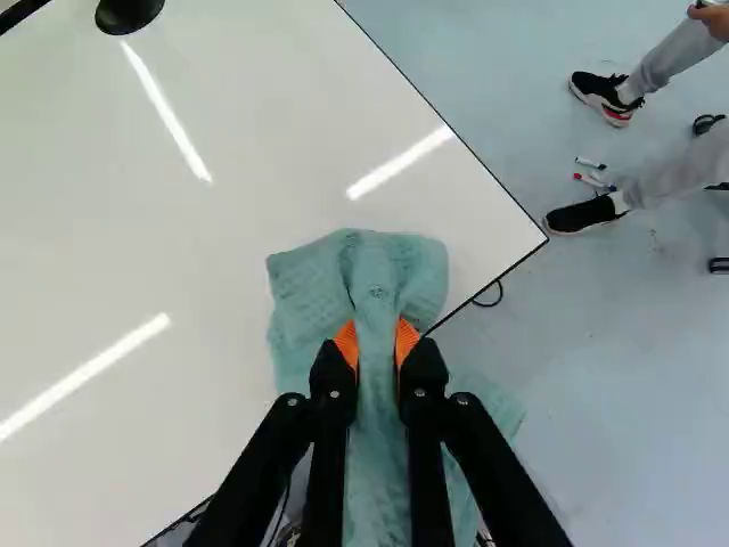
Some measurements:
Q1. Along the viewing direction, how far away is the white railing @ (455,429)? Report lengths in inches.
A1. not found

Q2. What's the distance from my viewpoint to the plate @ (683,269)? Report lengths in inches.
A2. no plate in view

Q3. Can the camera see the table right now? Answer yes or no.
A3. yes

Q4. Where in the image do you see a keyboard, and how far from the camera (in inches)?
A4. can't see any keyboard

